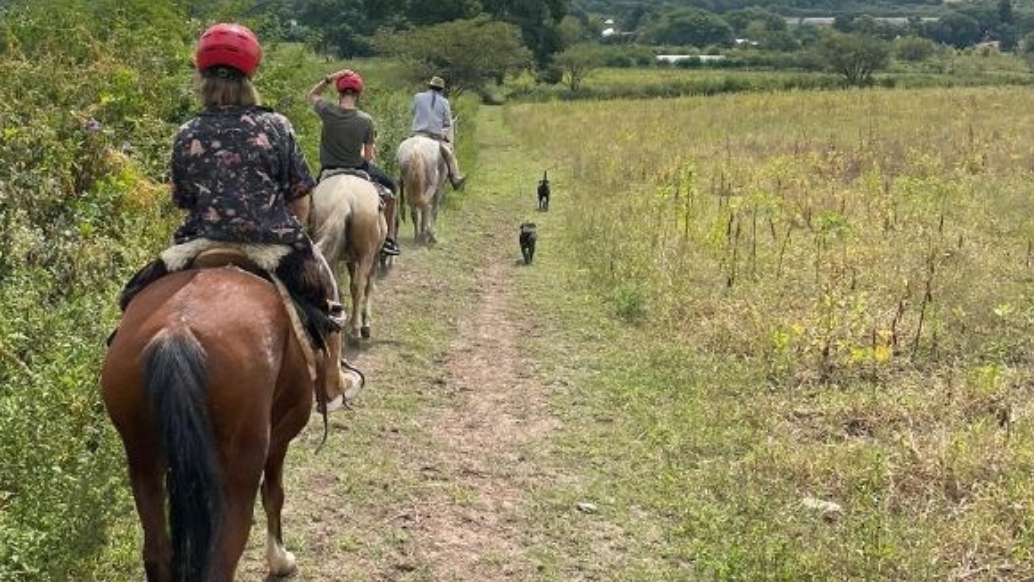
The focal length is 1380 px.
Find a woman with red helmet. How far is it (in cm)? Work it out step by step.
Position in the image: (250, 177)
Endpoints: (199, 40), (341, 395)
Span in pixels = sqrt((341 - 199)^2 + (395 - 40)^2) = 382 px
True span ≈ 126.0 cm
Distance from the camera = focal length * true span / span in pixels = 1380 * 126.0 / 382 = 455.2 cm
